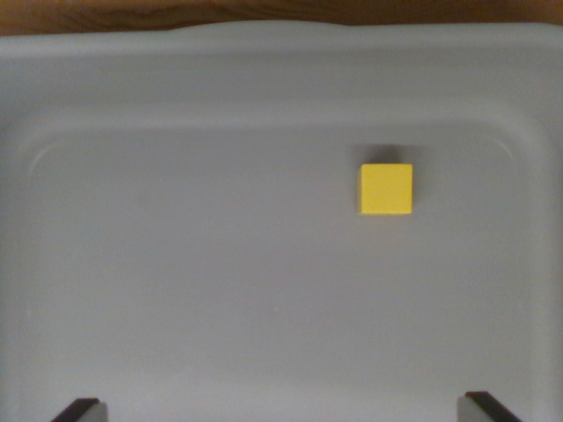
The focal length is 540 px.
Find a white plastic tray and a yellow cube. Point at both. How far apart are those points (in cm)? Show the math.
White plastic tray: at (196, 274), depth: about 51.7 cm
Yellow cube: at (383, 184), depth: about 47.3 cm
Offset in the image plane: about 19.2 cm
Depth offset = 51.7 - 47.3 = 4.4 cm
Total distance = sqrt(offset in the image plane^2 + depth offset^2) = sqrt(19.2^2 + 4.4^2) = 19.7 cm
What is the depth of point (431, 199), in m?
0.511
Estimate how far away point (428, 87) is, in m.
0.510
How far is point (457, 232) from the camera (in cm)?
51.1
